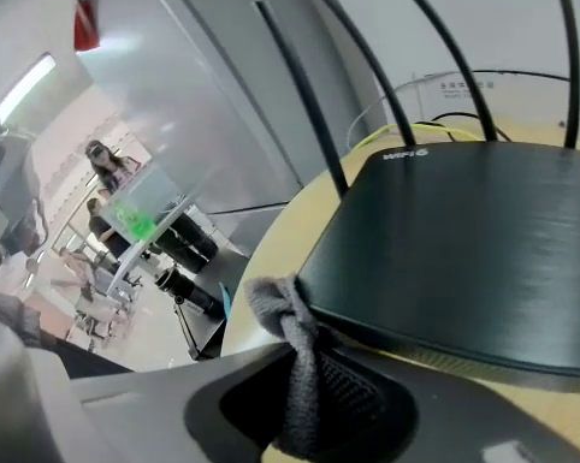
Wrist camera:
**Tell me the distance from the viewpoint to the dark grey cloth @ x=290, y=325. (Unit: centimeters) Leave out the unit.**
9.8

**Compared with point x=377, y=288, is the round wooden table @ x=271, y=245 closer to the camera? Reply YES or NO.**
NO

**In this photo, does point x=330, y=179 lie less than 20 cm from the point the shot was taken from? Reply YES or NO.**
NO

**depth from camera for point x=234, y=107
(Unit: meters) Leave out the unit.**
0.260

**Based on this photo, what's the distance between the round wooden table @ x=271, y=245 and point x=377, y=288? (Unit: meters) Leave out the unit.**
0.167

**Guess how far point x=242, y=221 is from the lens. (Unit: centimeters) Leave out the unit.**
55.5

